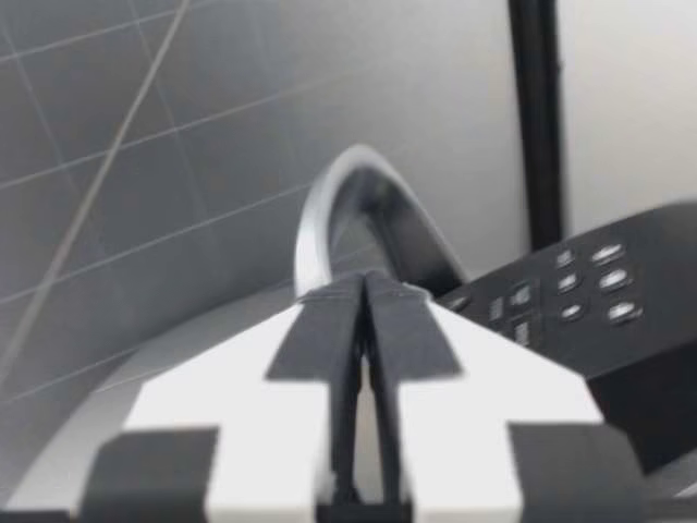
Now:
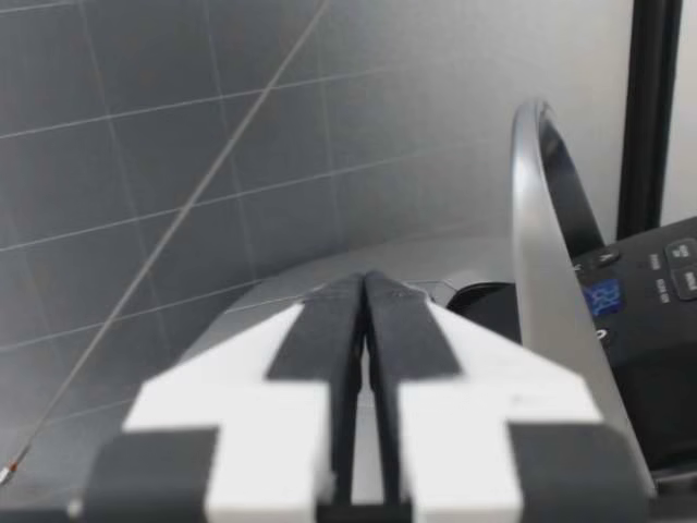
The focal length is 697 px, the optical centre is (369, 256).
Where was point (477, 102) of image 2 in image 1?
[351, 127]
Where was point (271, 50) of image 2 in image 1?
[107, 107]
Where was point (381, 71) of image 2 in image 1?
[236, 110]
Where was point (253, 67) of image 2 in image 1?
[89, 127]
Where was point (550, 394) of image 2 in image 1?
on the gripper
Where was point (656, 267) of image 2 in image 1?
[498, 317]
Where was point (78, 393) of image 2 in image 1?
out of view
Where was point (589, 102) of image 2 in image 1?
[476, 108]
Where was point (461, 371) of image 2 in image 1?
on the gripper
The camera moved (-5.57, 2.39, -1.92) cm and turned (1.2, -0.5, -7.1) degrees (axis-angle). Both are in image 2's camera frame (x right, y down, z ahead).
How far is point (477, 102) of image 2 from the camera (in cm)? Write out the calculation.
In image 1: (351, 127)
Lens distortion: small
With the camera's turn undone = (351, 127) rotated by (-1.2, 0.5, 7.1) degrees = (372, 141)
Disparity in x = 372 - 477 = -105 px
Pixels from centre = 372 - 369 = 3 px
Depth = (focal length * move right - pixels from centre * move ahead) / disparity = (697 * (-5.57) - 3 * (-1.92)) / (-105) = (-3882.29 - (-5.76)) / (-105) = -3876.53 / (-105) = 36.9 cm
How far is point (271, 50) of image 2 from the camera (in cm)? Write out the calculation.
In image 1: (107, 107)
Lens distortion: small
With the camera's turn undone = (107, 107) rotated by (-1.2, 0.5, 7.1) degrees = (134, 92)
Disparity in x = 134 - 271 = -137 px
Pixels from centre = 134 - 369 = -235 px
Depth = (focal length * move right - pixels from centre * move ahead) / disparity = (697 * (-5.57) - (-235) * (-1.92)) / (-137) = (-3882.29 - 451.2) / (-137) = -4333.49 / (-137) = 31.6 cm
